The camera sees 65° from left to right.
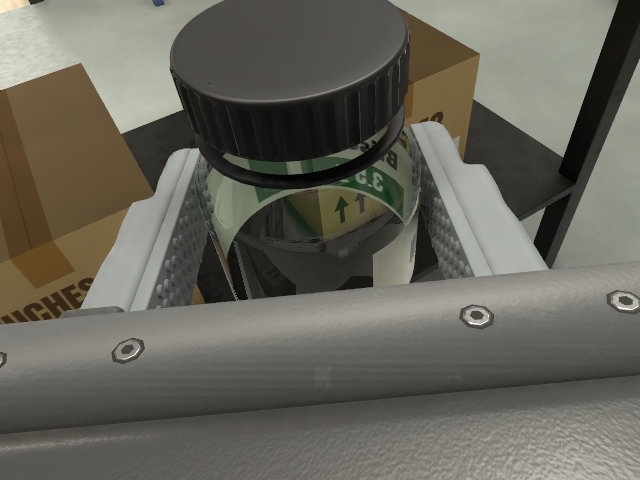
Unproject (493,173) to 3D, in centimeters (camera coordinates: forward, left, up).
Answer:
(93.6, -32.2, 12.3)

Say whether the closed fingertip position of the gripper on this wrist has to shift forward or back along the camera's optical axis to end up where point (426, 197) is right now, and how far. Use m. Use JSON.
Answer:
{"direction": "back", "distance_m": 0.026}

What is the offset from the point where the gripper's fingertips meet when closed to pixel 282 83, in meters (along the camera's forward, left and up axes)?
(-0.062, 0.004, 0.007)

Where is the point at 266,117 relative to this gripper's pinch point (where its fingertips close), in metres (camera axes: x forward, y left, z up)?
(-0.062, 0.007, 0.000)

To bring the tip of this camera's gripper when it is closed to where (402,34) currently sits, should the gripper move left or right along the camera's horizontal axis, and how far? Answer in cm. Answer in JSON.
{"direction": "right", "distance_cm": 2.1}

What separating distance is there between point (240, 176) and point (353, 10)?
1.85 inches

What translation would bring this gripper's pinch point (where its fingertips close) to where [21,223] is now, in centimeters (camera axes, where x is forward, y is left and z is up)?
(44.5, 35.6, -0.5)

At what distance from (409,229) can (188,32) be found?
0.075 m

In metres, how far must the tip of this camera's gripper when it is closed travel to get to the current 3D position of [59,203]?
0.563

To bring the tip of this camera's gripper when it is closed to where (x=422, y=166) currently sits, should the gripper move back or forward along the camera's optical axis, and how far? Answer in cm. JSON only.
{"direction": "back", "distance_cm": 2.2}

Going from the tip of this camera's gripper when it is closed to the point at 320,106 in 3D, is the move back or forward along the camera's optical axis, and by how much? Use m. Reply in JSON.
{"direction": "back", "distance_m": 0.064}

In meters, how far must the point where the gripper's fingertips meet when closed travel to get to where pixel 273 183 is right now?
0.051

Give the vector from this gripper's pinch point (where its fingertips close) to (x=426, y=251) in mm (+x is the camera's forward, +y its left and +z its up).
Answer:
(668, -179, -43)

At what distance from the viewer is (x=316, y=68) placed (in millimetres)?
103

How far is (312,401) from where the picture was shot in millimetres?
65

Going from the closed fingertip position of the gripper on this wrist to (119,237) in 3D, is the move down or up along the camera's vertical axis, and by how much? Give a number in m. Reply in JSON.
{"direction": "down", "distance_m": 0.024}

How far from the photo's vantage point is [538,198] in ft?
2.902

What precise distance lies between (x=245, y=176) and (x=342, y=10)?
0.149 feet

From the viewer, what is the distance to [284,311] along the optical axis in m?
0.076

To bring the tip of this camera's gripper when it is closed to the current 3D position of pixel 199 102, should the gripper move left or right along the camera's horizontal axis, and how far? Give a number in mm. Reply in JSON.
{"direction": "left", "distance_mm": 22}
